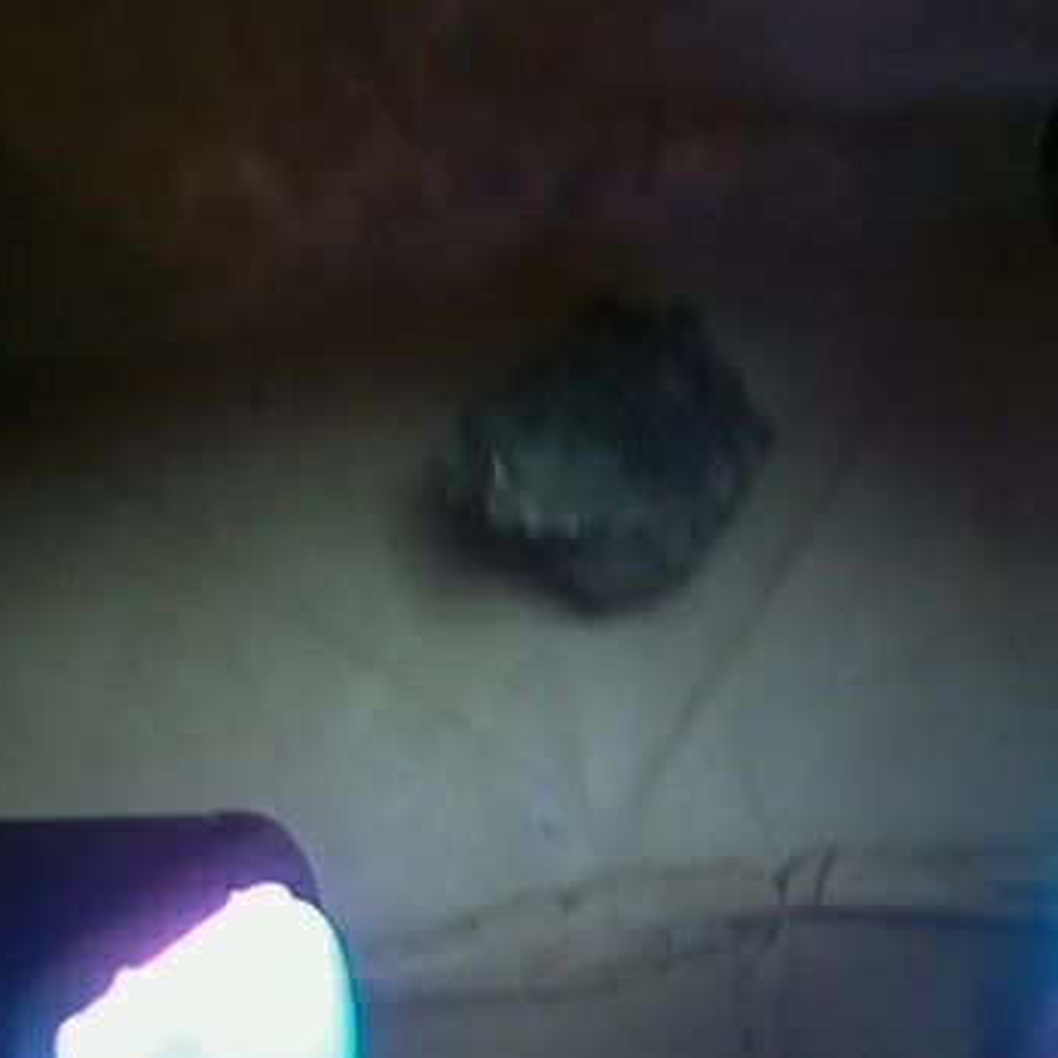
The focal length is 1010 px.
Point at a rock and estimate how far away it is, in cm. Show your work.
Position in the image: (610, 466)
Edges: (535, 363), (699, 560)
Size in pixels = sqrt((699 - 535)^2 + (560 - 363)^2) = 256 px
True size: about 3.0 cm
Depth = focal length * true size / size in pixels = 1010 * 3.0 / 256 = 11.8 cm
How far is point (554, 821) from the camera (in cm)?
12.8
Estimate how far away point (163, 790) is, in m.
0.122
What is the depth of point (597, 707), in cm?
13.2
